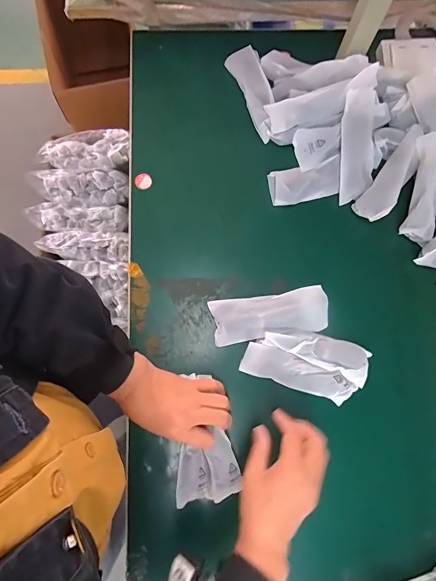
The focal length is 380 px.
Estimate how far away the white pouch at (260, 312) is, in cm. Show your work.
Endpoints: (215, 324), (328, 307)
Physical size ≈ 15.5 cm
Size in the image = √((328 − 215)² + (324 − 307)²) = 114 px
Distance = focal length × physical size / size in the image = 380 × 15.5 / 114 = 51.7 cm
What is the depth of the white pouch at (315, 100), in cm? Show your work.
Endpoints: (270, 123), (377, 82)
Physical size ≈ 16.1 cm
Size in the image = √((377 − 270)² + (123 − 82)²) = 115 px
Distance = focal length × physical size / size in the image = 380 × 16.1 / 115 = 53.2 cm
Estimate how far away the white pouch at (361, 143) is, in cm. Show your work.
Endpoints: (362, 70), (353, 200)
Physical size ≈ 18.6 cm
Size in the image = √((362 − 353)² + (200 − 70)²) = 130 px
Distance = focal length × physical size / size in the image = 380 × 18.6 / 130 = 54.4 cm
